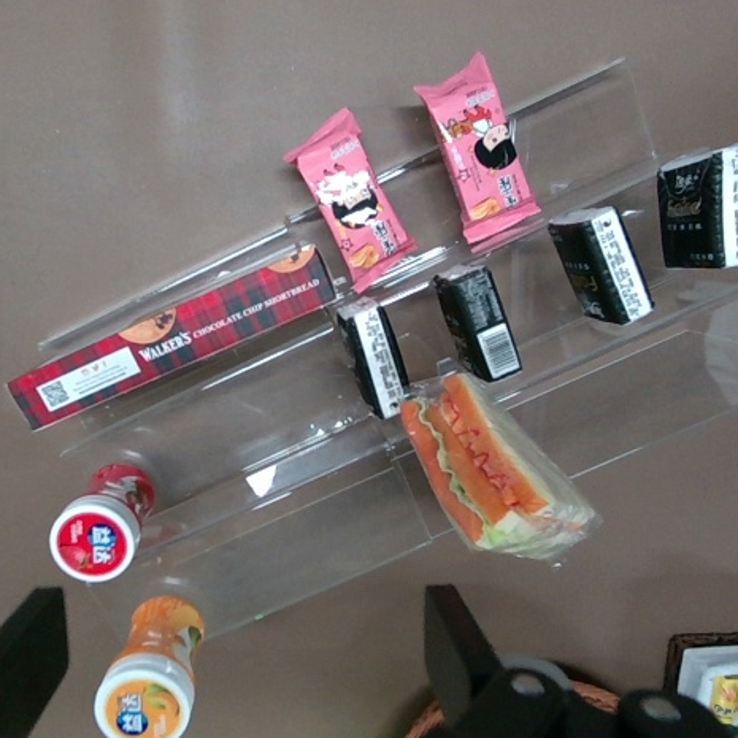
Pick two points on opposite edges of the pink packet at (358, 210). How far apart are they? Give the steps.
True size ≈ 11.4 cm
Edges: (316, 132), (389, 267)
Size in pixels = √((389 − 316)² + (267 − 132)²) = 153 px
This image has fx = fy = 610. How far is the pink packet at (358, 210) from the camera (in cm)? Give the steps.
Distance from the camera = focal length × true size / size in pixels = 610 × 11.4 / 153 = 45.5 cm
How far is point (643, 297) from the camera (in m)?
0.392
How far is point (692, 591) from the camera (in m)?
0.592
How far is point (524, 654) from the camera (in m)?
0.605
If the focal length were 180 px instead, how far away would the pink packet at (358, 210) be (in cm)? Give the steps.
Distance from the camera = focal length × true size / size in pixels = 180 × 11.4 / 153 = 13.4 cm
